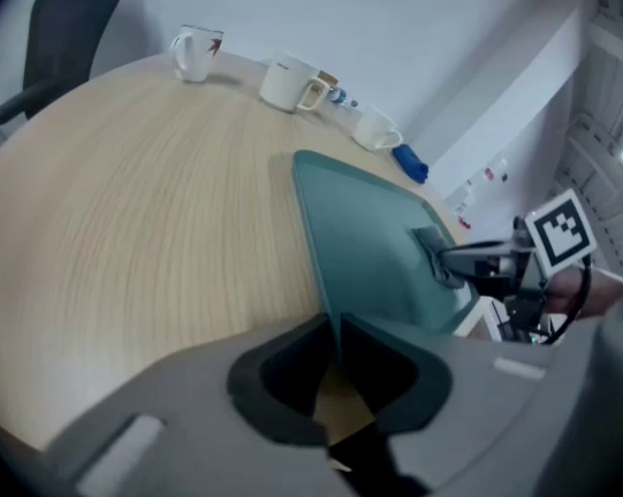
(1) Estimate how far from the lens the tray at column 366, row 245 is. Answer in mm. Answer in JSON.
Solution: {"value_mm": 173}
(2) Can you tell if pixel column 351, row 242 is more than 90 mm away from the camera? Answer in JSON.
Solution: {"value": true}
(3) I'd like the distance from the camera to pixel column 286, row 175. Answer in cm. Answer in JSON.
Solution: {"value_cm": 17.3}
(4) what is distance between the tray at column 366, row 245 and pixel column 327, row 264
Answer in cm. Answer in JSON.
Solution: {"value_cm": 5.3}
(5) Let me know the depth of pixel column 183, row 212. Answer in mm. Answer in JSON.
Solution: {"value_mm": 102}
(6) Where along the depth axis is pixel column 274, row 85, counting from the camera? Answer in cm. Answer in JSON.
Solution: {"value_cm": 22.2}
